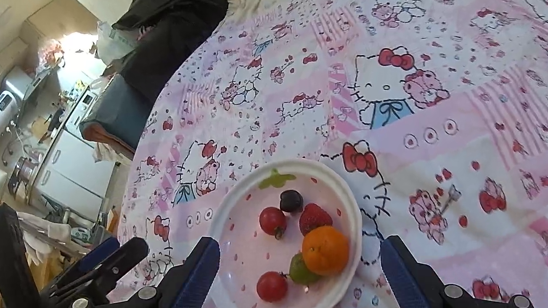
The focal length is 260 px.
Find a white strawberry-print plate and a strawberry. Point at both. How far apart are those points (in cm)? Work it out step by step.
White strawberry-print plate: pixel (349, 204), depth ≈ 24.9 cm
Strawberry: pixel (315, 217), depth ≈ 25.1 cm
Gap in the image plane ≈ 3.5 cm
Depth gap = 25.1 − 24.9 = 0.2 cm
Distance = √(gap in the image plane² + depth gap²) = √(3.5² + 0.2²) = 3.5 cm
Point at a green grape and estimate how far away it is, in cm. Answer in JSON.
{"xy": [299, 270], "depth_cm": 23.7}
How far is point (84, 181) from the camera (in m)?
1.924
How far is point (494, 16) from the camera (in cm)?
24.2
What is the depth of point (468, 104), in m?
0.220
